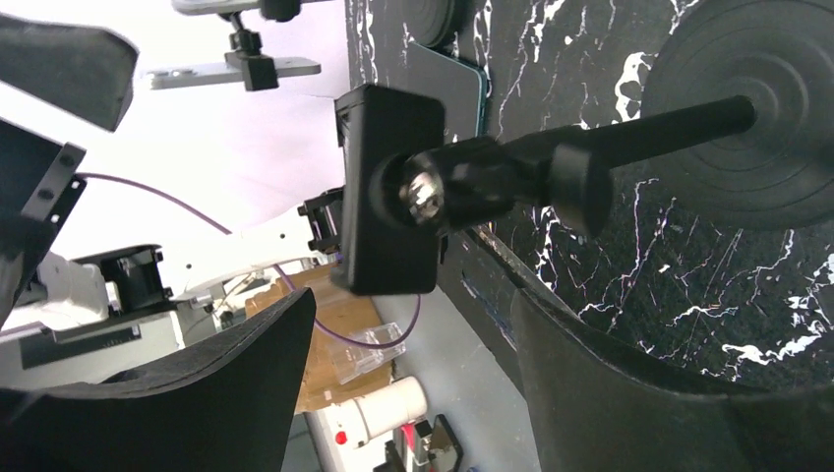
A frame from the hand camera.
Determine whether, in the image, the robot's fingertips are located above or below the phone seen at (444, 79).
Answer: The robot's fingertips appear below the phone seen at (444, 79) in the image.
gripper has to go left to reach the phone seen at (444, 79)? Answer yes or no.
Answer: no
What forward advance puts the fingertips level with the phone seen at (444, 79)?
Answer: The axial distance from the jaws to the phone seen at (444, 79) is 32.5 cm.
